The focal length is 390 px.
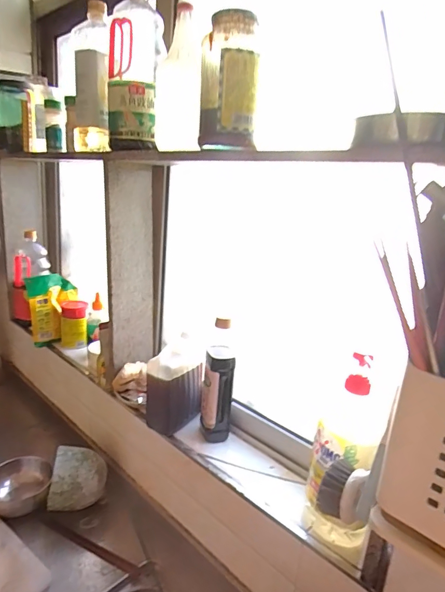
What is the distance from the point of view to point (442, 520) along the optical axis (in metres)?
0.285

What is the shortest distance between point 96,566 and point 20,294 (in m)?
0.796

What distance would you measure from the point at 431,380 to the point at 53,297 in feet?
3.429

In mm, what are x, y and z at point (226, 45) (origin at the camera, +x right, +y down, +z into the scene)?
(5, -317, 496)

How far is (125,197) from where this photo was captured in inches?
31.65

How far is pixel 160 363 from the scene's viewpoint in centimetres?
72.6

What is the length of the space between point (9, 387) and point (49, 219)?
56.8 cm

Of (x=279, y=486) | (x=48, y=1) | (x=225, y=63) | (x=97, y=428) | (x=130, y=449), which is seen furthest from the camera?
(x=48, y=1)

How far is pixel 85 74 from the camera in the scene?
752 mm

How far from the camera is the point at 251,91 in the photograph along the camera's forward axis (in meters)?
0.506

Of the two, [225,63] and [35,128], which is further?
[35,128]

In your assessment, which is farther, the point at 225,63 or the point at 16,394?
the point at 16,394

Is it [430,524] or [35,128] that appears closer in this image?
[430,524]

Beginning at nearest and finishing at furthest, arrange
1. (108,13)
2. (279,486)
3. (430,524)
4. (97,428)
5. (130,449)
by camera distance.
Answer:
(430,524) < (279,486) < (108,13) < (130,449) < (97,428)

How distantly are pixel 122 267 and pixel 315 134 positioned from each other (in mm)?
471

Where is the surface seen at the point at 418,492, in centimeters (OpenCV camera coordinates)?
(14.7, 14.8, 29.5)

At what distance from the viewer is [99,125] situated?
0.795 metres

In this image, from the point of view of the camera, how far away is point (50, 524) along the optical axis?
0.804 m

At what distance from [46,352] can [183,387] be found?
0.724 metres

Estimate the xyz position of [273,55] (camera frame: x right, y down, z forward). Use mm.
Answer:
(73, -349, 567)

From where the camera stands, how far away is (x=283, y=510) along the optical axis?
61.1cm

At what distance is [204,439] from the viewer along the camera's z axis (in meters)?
0.752

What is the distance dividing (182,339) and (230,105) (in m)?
0.448
